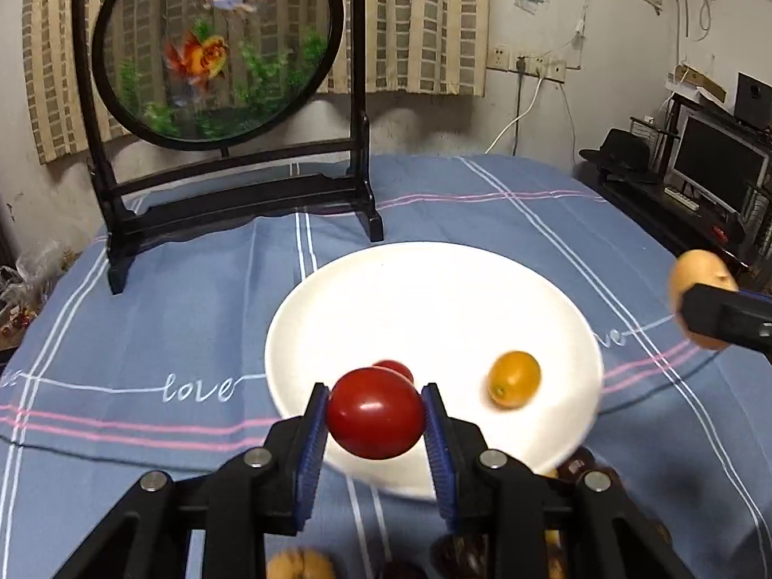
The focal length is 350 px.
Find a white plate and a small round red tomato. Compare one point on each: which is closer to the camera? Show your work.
White plate: at (442, 309), depth: about 31.5 cm
Small round red tomato: at (375, 413), depth: about 10.2 cm
Depths: 10.2 < 31.5
Closer to the camera: small round red tomato
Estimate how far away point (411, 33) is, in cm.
72.3
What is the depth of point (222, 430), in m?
0.22
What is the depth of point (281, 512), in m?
0.06
